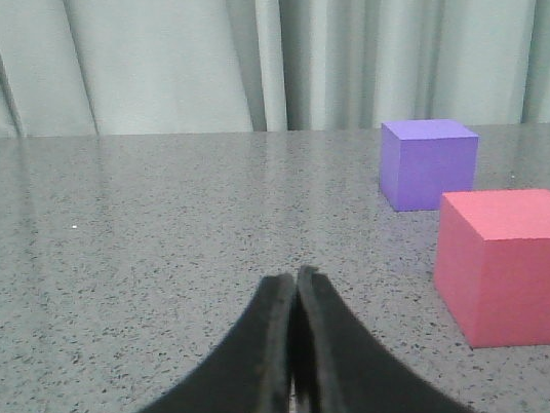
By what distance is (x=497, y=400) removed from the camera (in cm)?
21.4

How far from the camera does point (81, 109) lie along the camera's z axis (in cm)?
63.6

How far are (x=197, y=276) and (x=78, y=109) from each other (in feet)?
1.341

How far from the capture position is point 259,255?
1.113 feet

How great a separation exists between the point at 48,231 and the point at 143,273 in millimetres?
110

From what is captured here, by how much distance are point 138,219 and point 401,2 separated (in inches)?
16.12

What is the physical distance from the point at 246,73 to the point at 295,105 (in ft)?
0.246

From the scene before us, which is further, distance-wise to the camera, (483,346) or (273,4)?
(273,4)

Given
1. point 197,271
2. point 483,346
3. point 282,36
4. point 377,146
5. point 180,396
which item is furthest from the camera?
point 282,36

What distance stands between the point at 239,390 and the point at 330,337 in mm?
22

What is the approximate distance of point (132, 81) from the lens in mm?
626

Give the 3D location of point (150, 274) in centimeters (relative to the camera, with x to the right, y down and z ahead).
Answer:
(-7.8, 4.3, 32.2)

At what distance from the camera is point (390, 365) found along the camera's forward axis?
0.078 metres

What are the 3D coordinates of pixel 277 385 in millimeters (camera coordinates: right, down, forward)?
(0, 27, 76)

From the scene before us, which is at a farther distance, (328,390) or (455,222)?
(455,222)

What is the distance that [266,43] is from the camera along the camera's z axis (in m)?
0.604

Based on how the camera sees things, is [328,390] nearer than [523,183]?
Yes

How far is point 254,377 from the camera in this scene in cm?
7.4

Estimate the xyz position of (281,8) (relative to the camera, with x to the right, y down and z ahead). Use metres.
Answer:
(0.008, -0.242, 0.612)

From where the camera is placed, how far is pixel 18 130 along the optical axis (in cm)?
65.0

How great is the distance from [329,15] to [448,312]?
1.411ft

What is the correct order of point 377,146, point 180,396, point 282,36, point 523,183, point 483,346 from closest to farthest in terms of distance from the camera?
1. point 180,396
2. point 483,346
3. point 523,183
4. point 377,146
5. point 282,36

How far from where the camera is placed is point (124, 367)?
0.243m
